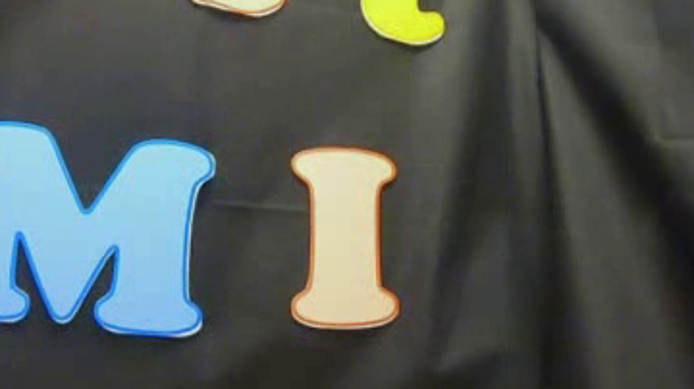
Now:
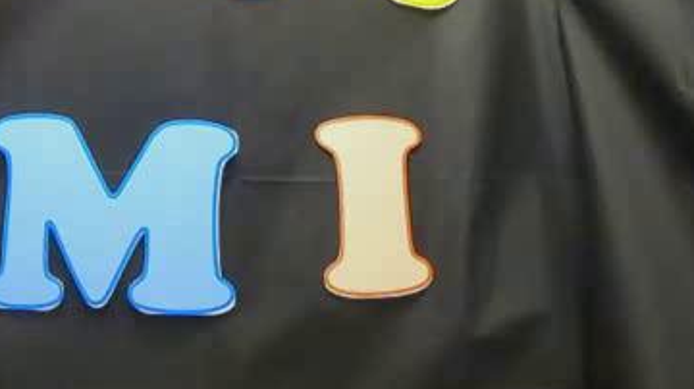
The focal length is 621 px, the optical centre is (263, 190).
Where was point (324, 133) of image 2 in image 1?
[300, 163]
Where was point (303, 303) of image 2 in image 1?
[269, 330]
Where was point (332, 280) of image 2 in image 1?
[299, 308]
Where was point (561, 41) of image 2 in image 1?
[540, 85]
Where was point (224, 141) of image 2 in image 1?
[200, 164]
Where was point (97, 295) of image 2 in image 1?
[63, 310]
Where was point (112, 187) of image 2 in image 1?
[85, 203]
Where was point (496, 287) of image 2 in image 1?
[459, 325]
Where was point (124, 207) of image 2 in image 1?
[96, 223]
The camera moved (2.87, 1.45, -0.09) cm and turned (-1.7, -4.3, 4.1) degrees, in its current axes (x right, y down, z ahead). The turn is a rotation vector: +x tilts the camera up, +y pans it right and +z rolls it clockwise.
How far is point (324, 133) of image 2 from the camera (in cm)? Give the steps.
Match in image 1: (300, 163)
Lens distortion: too large to triangulate
Estimated depth ≈ 85.3 cm
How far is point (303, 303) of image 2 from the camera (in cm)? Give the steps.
Match in image 1: (269, 330)
Lens distortion: too large to triangulate
Estimated depth ≈ 80.2 cm
